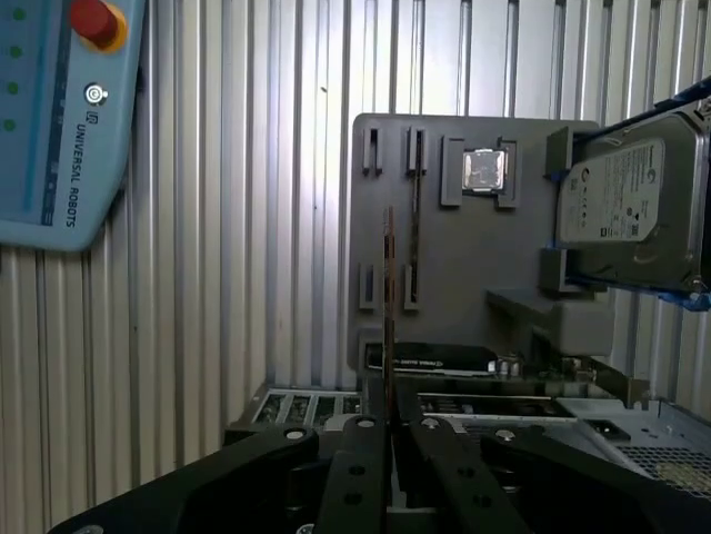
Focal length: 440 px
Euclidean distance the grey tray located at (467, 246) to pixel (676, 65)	23.2 cm
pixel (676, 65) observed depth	36.5 cm
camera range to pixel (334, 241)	37.4 cm
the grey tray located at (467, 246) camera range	36.8 cm
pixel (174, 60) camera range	36.2 cm
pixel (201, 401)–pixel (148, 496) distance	32.6 cm
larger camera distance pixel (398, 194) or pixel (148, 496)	pixel (398, 194)
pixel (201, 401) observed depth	38.3 cm
